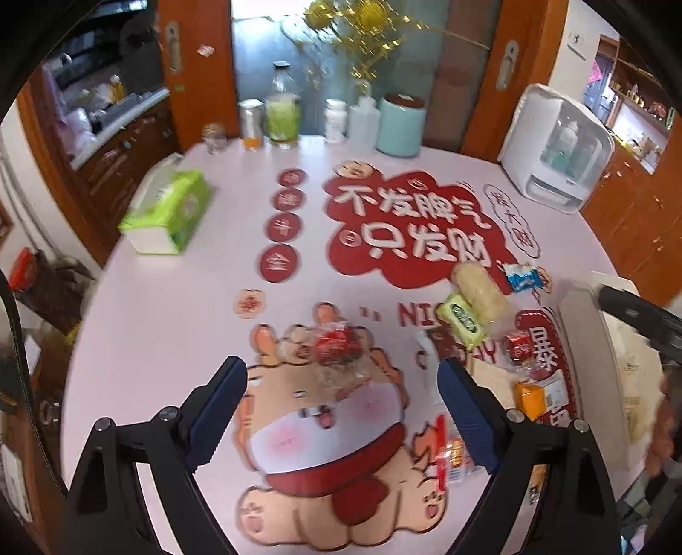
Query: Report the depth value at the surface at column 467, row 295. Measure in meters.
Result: 0.288 meters
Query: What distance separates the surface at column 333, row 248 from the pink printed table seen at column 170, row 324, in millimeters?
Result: 233 millimeters
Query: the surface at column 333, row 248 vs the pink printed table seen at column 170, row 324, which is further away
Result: the surface at column 333, row 248
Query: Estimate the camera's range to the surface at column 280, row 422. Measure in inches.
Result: 8.8 inches
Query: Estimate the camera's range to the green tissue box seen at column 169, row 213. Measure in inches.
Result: 11.1 inches
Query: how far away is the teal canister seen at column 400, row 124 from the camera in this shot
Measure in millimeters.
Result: 445 millimeters
